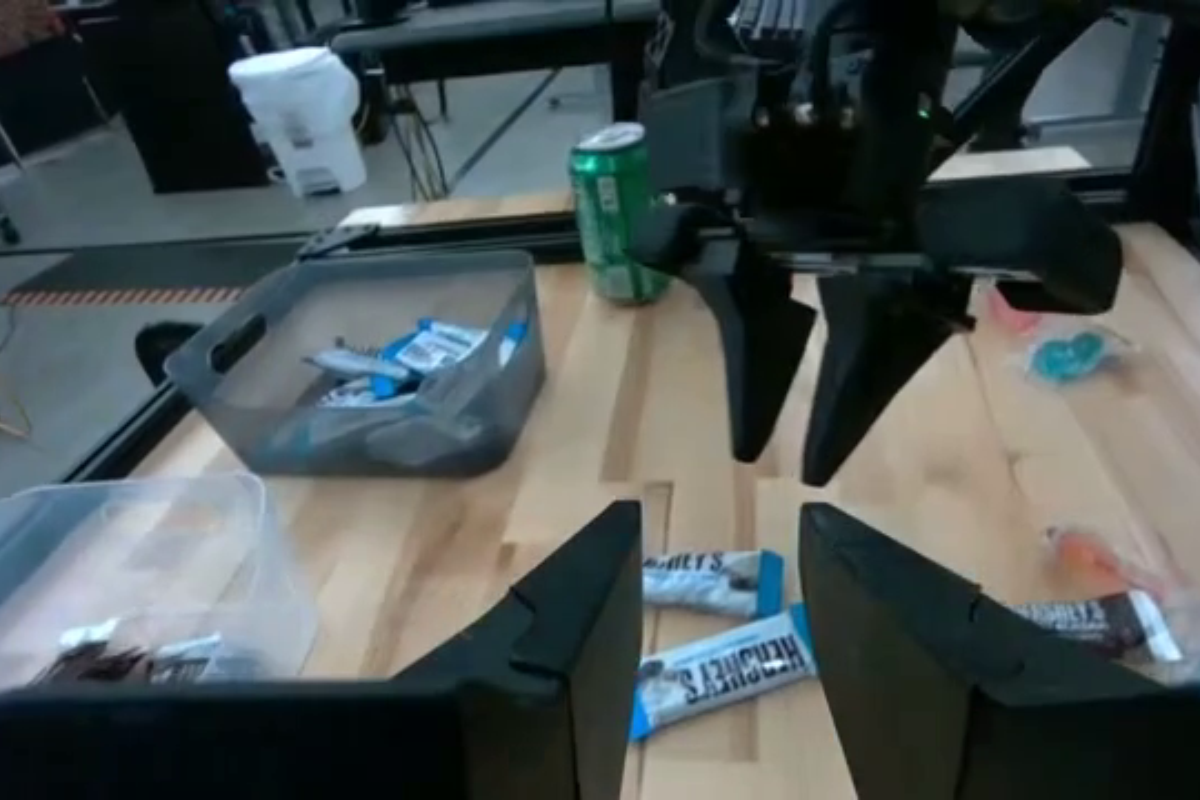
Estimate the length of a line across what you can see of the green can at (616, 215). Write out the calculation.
Real span ~ 12.4 cm
Opposite edges: (603, 130), (631, 303)
Span in pixels = sqrt((631 - 603)**2 + (303 - 130)**2) = 175 px
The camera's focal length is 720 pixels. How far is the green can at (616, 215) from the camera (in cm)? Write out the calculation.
Distance from the camera = focal length * real span / span in pixels = 720 * 12.4 / 175 = 51.0 cm
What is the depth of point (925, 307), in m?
0.233
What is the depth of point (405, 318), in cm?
53.1
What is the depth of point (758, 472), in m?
0.392
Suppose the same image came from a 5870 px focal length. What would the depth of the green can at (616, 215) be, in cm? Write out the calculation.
Distance from the camera = focal length * real span / span in pixels = 5870 * 12.4 / 175 = 415.9 cm
